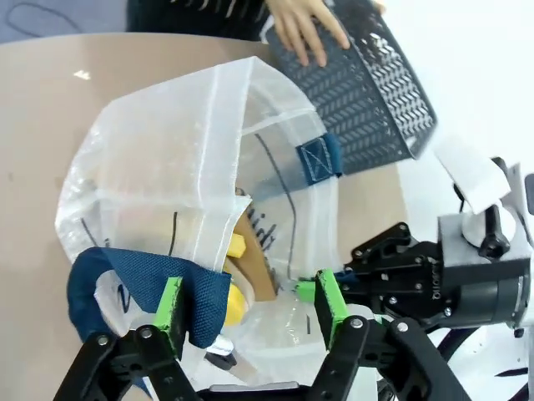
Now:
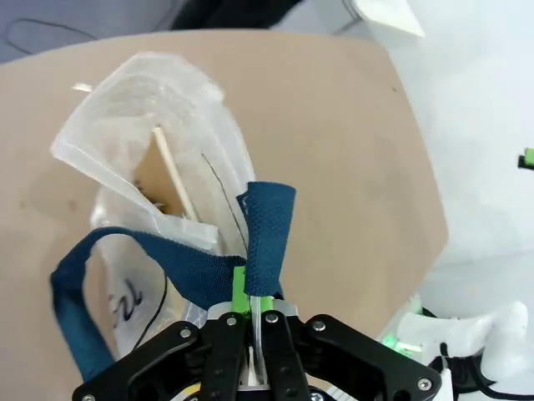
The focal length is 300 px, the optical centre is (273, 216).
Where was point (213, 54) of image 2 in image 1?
[203, 57]
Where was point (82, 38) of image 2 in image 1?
[76, 28]
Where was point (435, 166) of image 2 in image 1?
[407, 184]
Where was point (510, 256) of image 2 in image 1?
hidden
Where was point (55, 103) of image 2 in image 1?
[53, 86]
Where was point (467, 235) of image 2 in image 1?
hidden
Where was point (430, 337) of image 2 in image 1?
hidden
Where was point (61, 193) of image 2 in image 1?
[50, 171]
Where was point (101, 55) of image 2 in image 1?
[100, 46]
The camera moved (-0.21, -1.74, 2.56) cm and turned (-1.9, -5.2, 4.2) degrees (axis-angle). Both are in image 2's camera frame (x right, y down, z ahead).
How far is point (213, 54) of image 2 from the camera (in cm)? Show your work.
In image 1: (203, 57)
Lens distortion: too large to triangulate
Depth by eye ≈ 39.3 cm
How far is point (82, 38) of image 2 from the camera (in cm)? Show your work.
In image 1: (76, 28)
Lens distortion: too large to triangulate
Depth by eye ≈ 104.5 cm
